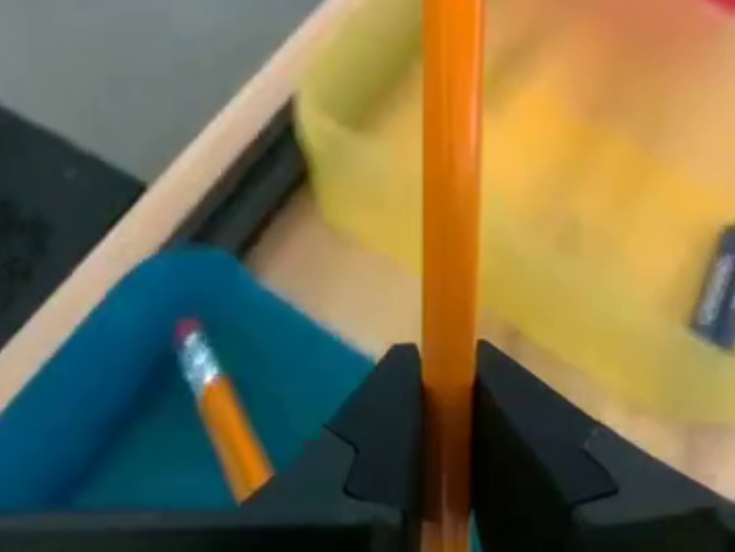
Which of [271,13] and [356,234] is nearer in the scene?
[356,234]

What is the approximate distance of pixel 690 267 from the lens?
267 millimetres

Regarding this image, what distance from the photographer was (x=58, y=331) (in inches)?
8.55

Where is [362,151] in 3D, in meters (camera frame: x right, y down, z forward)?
(-0.002, -0.037, 0.200)

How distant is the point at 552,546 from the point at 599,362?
0.183 m

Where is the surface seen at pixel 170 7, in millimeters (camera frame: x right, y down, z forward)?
(-389, -530, 1304)

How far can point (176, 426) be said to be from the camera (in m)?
0.215

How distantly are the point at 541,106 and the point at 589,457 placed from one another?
0.245 m

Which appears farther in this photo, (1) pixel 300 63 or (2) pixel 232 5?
(2) pixel 232 5

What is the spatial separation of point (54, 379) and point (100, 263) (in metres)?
0.079

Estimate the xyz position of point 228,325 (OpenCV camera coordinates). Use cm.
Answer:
(-4.1, 1.5, 19.9)

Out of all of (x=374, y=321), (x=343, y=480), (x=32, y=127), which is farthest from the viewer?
(x=32, y=127)

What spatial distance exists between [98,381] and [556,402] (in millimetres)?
126

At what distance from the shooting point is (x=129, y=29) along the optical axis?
127.0 centimetres

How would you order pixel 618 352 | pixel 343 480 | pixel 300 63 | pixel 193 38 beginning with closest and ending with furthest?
pixel 343 480
pixel 618 352
pixel 300 63
pixel 193 38

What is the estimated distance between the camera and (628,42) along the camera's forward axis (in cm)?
27.2

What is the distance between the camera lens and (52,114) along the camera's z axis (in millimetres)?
1180

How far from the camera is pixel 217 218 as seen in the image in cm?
24.0

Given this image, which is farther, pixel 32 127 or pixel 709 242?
pixel 32 127

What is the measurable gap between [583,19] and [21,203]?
42.9 centimetres

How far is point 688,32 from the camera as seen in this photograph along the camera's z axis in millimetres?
251

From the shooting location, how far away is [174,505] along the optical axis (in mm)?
206

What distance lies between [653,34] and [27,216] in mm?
448
